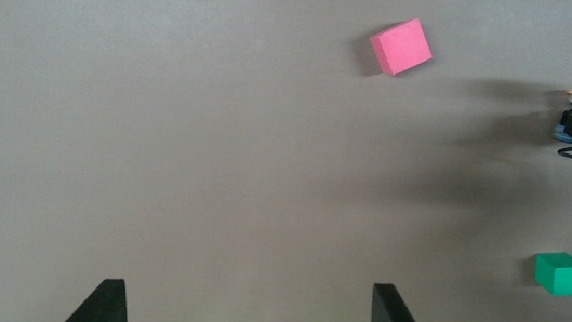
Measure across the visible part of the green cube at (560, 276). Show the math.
Physical span ≈ 6.9 cm
Opposite edges: (560, 253), (560, 295)
Apparent span = 295 - 253 = 42 px
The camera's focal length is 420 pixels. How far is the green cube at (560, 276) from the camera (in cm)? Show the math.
Depth = focal length · physical span / apparent span = 420 · 6.9 / 42 = 69.0 cm
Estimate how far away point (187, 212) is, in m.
0.708
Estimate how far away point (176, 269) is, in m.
0.732
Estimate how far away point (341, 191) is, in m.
0.692
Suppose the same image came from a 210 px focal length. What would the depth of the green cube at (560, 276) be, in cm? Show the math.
Depth = focal length · physical span / apparent span = 210 · 6.9 / 42 = 34.5 cm
